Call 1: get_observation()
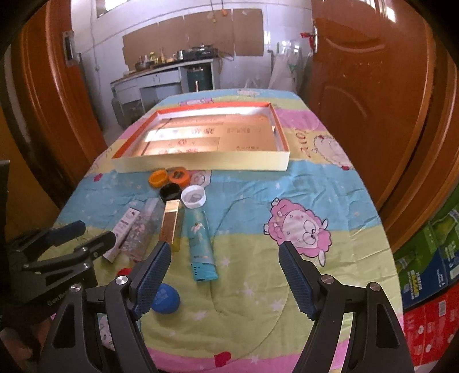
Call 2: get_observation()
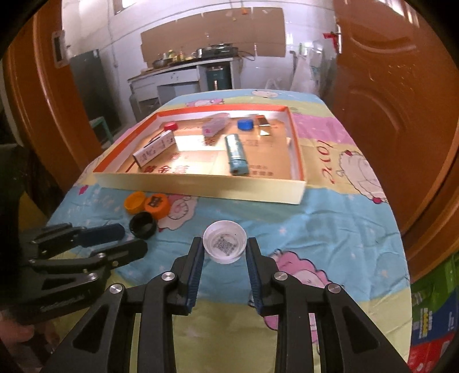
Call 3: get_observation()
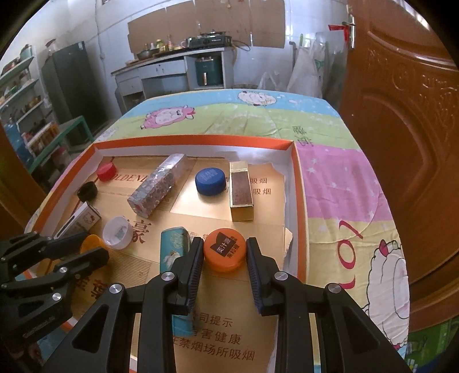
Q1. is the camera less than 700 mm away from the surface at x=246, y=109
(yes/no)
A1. Yes.

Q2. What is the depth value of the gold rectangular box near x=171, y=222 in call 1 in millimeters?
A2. 185 mm.

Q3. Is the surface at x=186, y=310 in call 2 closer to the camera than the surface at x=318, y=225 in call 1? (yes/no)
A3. Yes.

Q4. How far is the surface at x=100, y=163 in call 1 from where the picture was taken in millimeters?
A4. 317 mm.

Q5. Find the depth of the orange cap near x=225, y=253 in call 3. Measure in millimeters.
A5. 112 mm.

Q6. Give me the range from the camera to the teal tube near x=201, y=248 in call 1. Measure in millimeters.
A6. 167 mm.

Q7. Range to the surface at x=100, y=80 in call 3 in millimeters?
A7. 1674 mm.

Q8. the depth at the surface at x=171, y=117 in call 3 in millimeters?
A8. 319 mm.

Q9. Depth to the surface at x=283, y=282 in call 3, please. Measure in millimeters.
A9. 73 mm.

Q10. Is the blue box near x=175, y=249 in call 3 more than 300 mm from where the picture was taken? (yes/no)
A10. No.

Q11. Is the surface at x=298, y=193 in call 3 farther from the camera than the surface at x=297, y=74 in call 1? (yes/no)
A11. No.

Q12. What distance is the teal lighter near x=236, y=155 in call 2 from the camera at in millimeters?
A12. 224 mm.

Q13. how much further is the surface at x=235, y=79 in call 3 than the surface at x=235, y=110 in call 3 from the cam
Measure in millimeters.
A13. 1244 mm.

